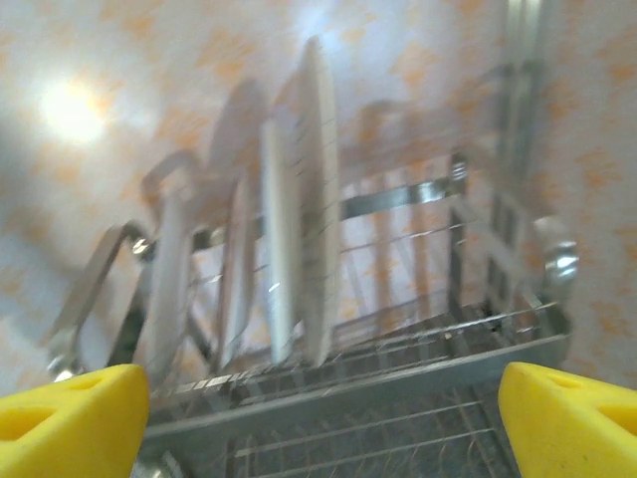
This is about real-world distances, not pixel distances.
**Measure pixel (x=318, y=355) to pixel (x=475, y=270), straight line. A rough figure will do. Write numbers in words.**
fifty-one centimetres

**For pixel (x=436, y=247) and pixel (x=362, y=79), whose distance to the camera is larger?**
pixel (x=436, y=247)

**please estimate depth for pixel (x=318, y=355)
A rough figure will do. Write numbers in words.**
twenty-six centimetres

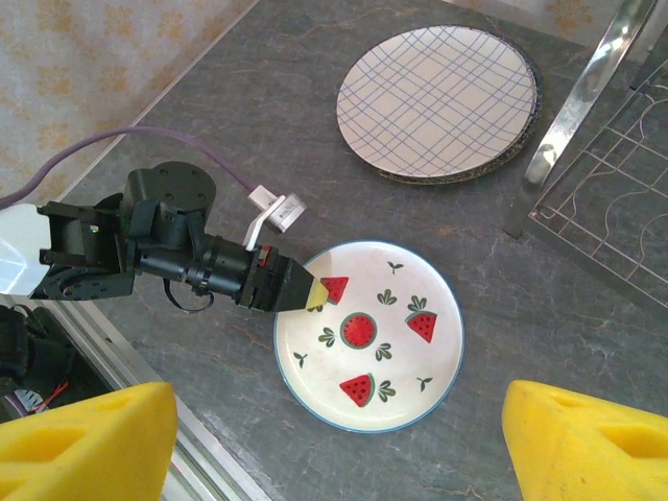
**Measure pixel (x=31, y=378) to pixel (x=142, y=214), straight line. A rough figure will do. Write numbers in words.**
thirty-two centimetres

**For pixel (x=142, y=214) and pixel (x=357, y=294), whose distance to the camera is larger?**
pixel (x=357, y=294)

**please estimate depth for pixel (x=344, y=75)
A rough figure will do. Write numbers in words.**
sixty-four centimetres

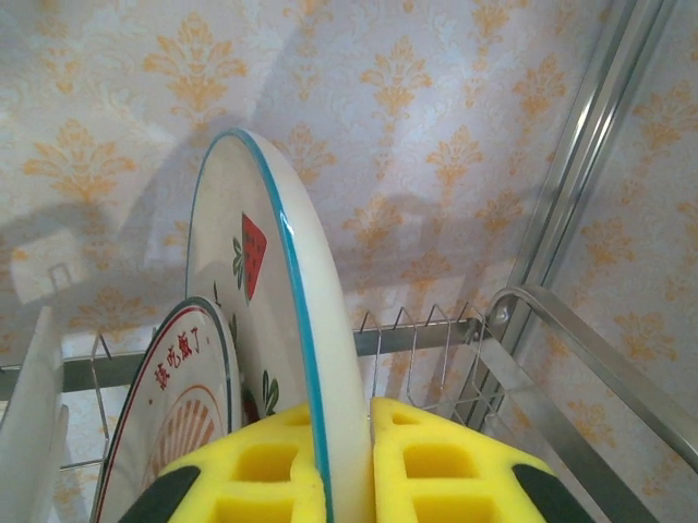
**Measure pixel (x=518, y=336) to pixel (x=630, y=37), straight line. A rough figure will do. Write numbers in words.**
thirty-two centimetres

**For pixel (x=460, y=288) and pixel (x=630, y=37), whose distance to the camera is larger?**
pixel (x=460, y=288)

**please estimate depth for pixel (x=518, y=336)
A rough figure will do. Write numbers in words.**
fifty-one centimetres

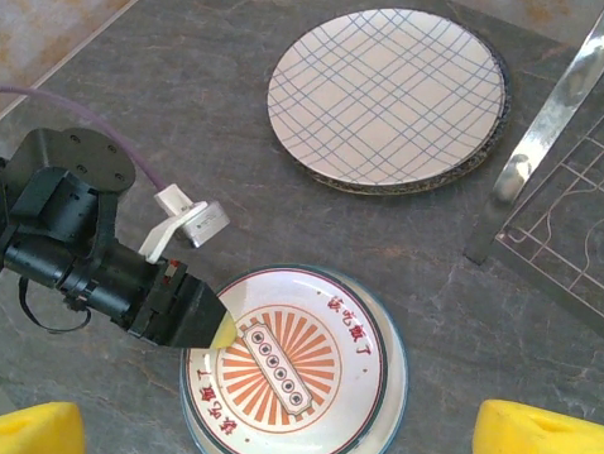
**Measure pixel (x=134, y=398) to pixel (x=531, y=376), straight line. A rough figure will do. Write numbers in words.**
thirty-six centimetres

**For pixel (x=531, y=376) and pixel (x=387, y=232), whose distance to the camera is larger?**
pixel (x=387, y=232)

**please estimate depth for pixel (x=351, y=90)
A rough figure will do. Write numbers in words.**
fifty-seven centimetres

